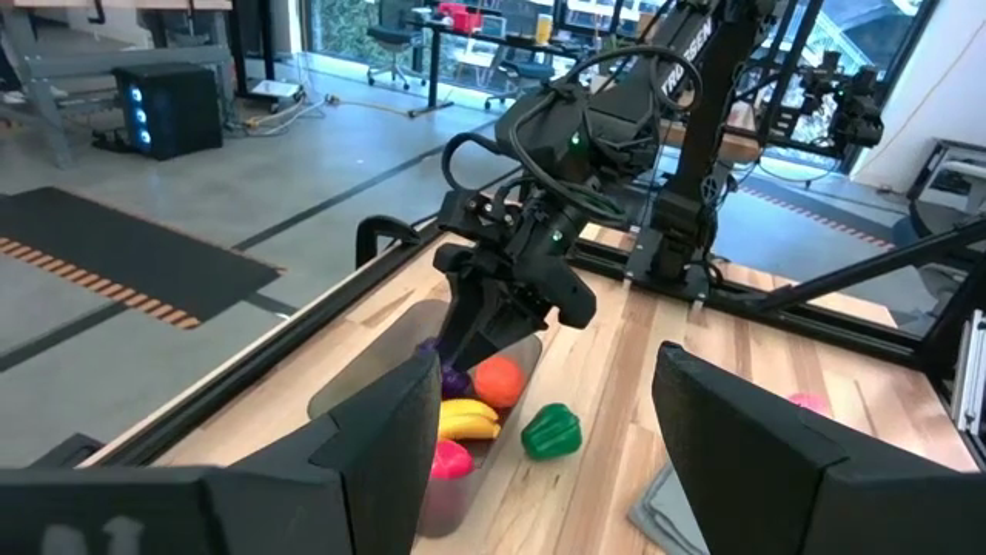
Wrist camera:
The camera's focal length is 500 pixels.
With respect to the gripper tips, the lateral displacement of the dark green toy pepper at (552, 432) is 3.7 cm to the right.
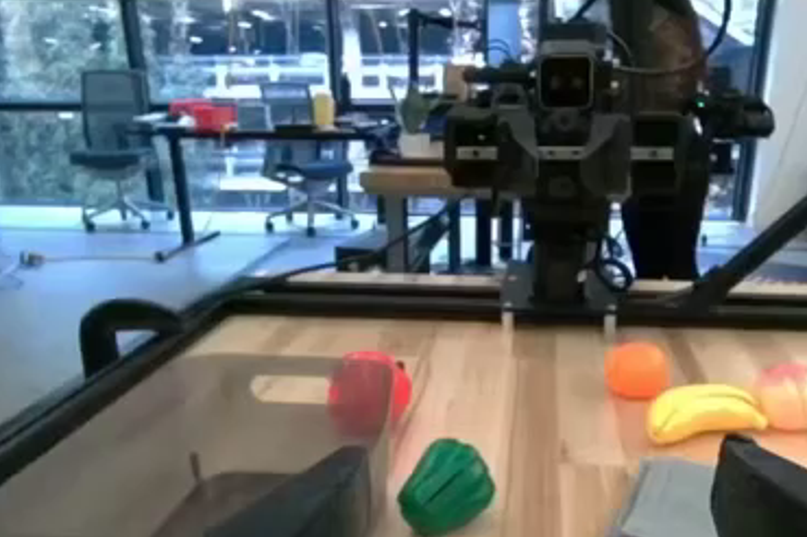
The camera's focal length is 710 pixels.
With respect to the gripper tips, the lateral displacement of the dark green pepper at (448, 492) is 2.4 cm to the left.
